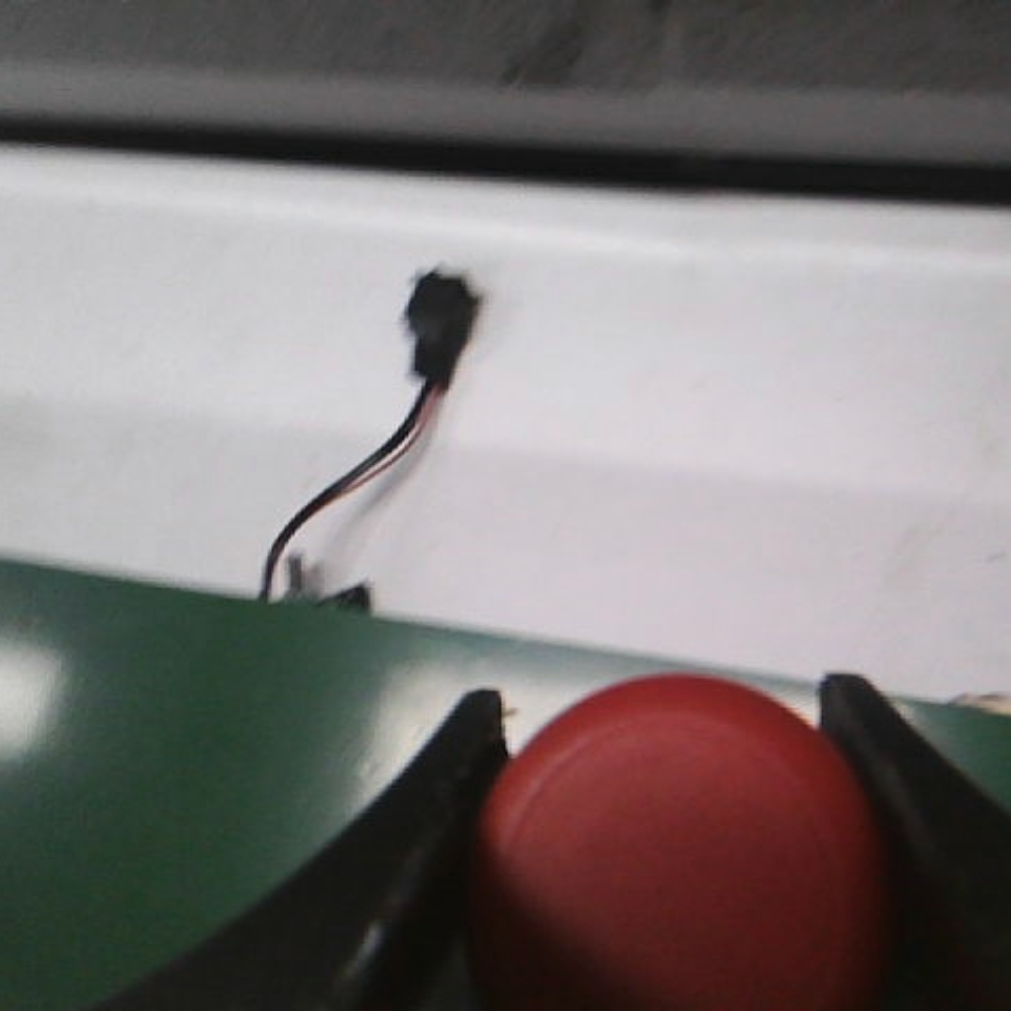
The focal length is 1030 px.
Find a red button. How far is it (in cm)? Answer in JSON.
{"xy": [683, 854], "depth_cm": 8.4}
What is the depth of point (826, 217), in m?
0.355
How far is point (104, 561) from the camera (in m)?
0.360
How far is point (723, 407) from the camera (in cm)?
33.4
